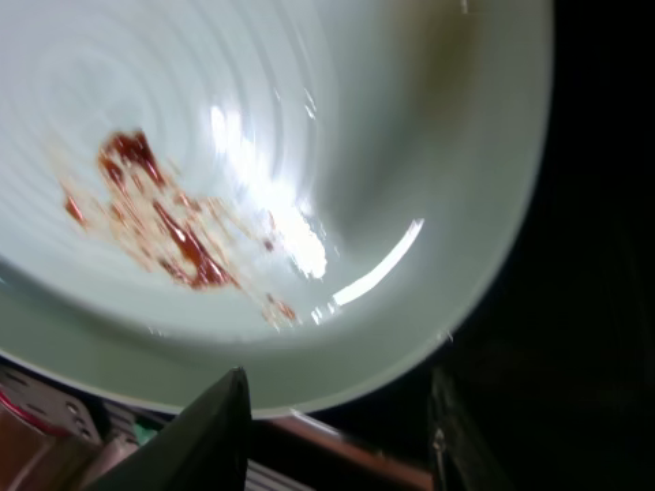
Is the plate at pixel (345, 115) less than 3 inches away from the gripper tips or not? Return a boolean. True
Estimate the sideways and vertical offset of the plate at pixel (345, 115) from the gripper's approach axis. Right 0.1 inches, up 2.3 inches
